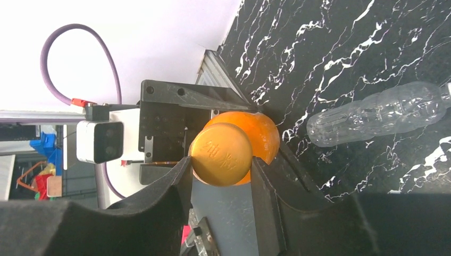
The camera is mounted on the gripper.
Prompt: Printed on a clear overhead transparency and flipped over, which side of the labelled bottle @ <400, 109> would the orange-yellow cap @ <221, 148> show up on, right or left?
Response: right

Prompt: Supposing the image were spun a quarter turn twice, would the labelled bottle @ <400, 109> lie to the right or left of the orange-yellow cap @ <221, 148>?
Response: left

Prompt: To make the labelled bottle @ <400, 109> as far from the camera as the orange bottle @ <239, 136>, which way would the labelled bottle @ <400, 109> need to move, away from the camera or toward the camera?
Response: toward the camera

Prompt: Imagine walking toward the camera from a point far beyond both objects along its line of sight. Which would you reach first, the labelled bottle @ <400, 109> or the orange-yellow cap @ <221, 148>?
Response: the labelled bottle

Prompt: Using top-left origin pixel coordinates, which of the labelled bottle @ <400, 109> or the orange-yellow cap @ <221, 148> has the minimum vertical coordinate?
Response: the labelled bottle

